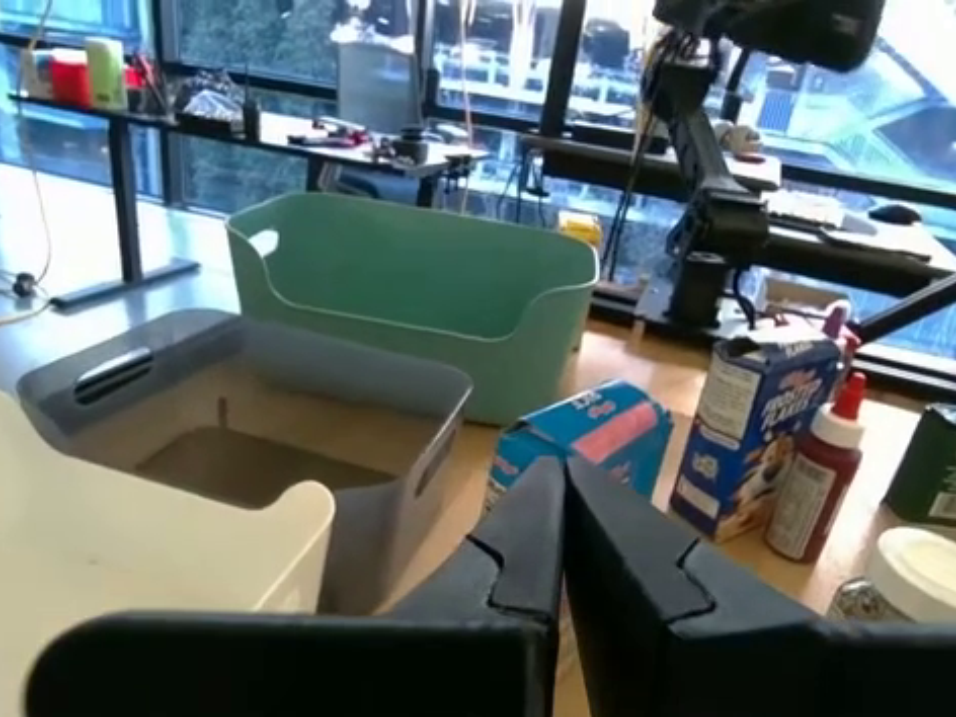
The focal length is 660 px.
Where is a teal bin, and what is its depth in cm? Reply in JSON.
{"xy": [456, 290], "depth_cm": 61.1}
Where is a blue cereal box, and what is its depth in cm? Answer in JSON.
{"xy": [770, 375], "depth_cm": 36.0}
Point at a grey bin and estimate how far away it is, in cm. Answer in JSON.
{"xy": [231, 406], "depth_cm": 44.0}
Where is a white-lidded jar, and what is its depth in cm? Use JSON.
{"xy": [928, 584], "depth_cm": 22.2}
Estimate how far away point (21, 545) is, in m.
0.31
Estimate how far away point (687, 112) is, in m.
0.79
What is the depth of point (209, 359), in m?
0.42
